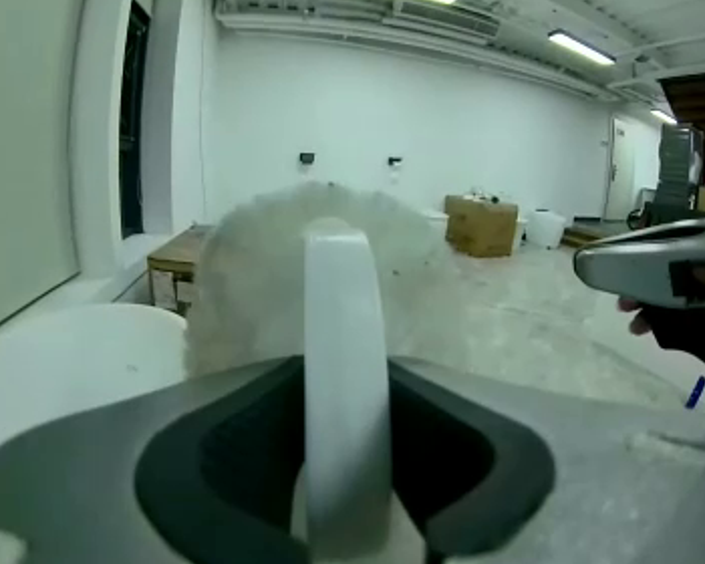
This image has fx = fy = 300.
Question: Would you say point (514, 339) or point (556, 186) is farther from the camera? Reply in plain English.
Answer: That's point (556, 186).

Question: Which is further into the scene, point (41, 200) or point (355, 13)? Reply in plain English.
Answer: Point (355, 13).

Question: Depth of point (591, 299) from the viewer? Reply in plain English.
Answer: About 231 cm.

